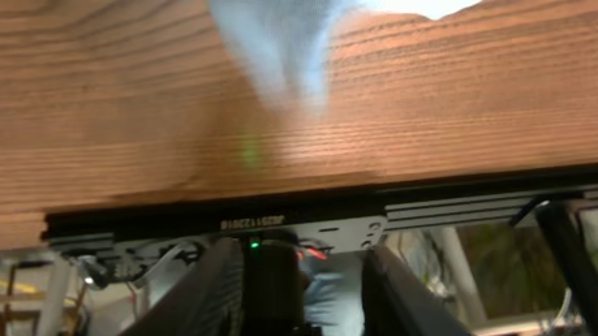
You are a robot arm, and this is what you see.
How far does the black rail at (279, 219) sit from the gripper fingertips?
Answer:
217 millimeters
